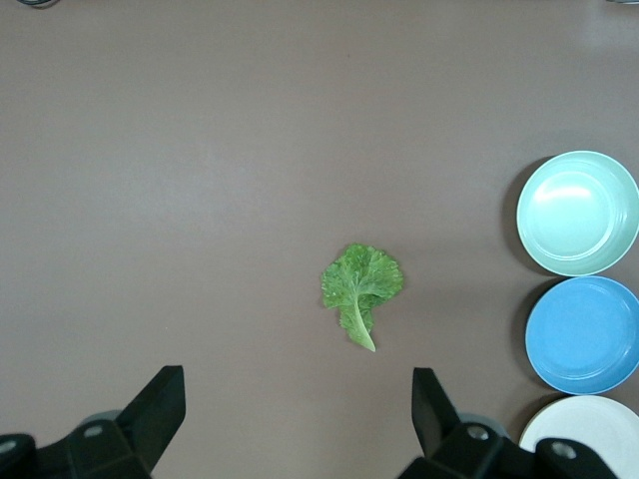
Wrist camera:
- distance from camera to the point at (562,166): 60.8 centimeters
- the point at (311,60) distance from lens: 61.1 centimeters
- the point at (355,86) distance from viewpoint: 61.4 centimeters
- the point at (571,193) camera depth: 61.8 centimeters
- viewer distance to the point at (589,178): 61.5 centimeters
